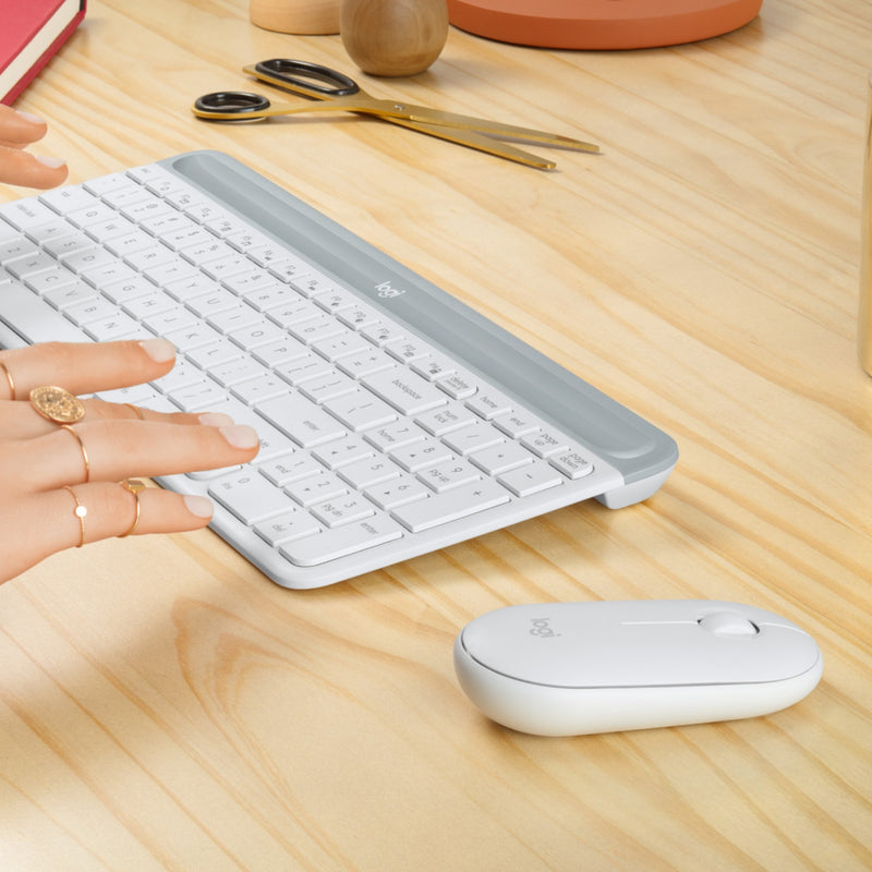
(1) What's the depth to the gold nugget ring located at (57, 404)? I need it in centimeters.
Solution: 58.0 cm
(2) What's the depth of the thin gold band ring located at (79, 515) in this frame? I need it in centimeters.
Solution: 54.7 cm
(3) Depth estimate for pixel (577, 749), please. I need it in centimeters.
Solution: 51.4 cm
